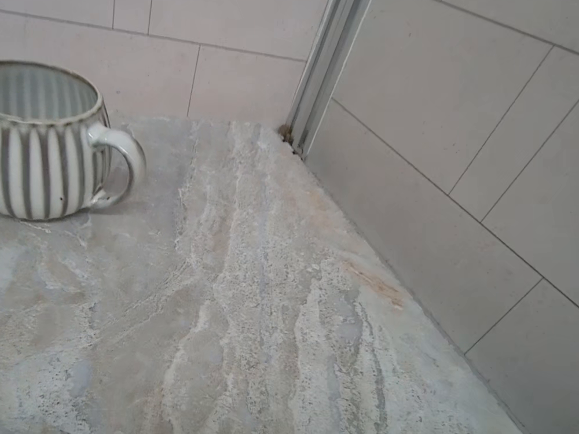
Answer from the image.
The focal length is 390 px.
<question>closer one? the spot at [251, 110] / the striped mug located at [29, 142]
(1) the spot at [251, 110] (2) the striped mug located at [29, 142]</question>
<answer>2</answer>
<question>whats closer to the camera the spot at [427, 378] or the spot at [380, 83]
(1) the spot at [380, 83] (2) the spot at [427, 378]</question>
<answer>2</answer>
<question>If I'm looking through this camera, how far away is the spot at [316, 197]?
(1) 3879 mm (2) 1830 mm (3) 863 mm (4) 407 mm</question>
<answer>4</answer>
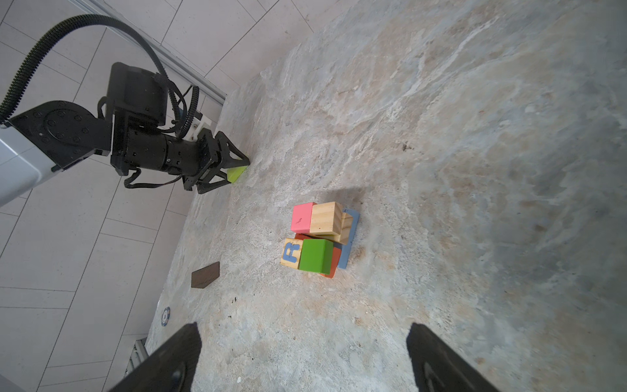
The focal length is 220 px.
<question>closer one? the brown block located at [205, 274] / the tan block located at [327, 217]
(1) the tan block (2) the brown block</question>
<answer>1</answer>
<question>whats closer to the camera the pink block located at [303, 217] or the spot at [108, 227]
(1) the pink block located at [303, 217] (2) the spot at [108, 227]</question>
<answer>1</answer>
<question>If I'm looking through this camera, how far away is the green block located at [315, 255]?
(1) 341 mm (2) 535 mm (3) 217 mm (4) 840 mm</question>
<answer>3</answer>
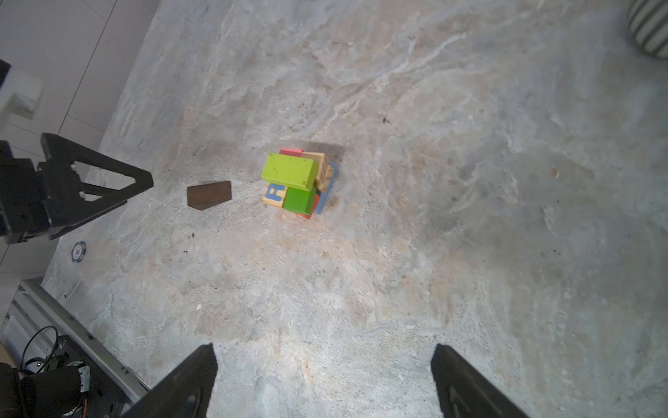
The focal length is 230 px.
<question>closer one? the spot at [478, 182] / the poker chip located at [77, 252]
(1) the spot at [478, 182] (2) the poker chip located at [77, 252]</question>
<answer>1</answer>
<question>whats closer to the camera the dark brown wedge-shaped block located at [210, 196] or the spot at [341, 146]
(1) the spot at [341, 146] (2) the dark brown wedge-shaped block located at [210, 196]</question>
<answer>1</answer>
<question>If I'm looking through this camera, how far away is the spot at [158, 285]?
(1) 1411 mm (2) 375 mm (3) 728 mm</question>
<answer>2</answer>
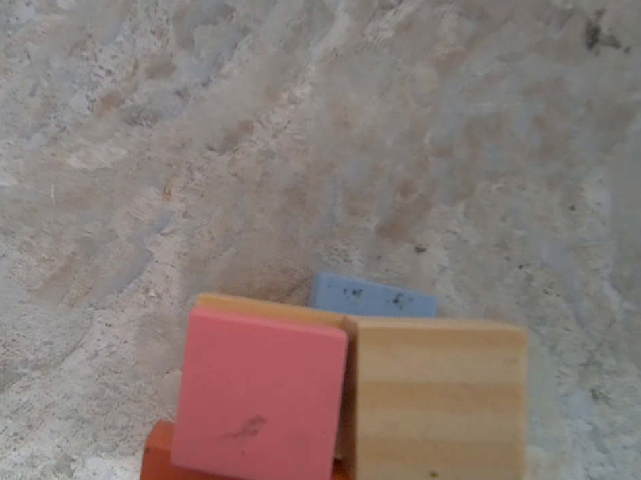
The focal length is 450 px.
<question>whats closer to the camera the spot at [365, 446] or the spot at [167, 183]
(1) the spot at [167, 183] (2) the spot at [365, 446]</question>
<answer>2</answer>
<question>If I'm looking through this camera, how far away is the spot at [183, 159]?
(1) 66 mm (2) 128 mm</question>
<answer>2</answer>
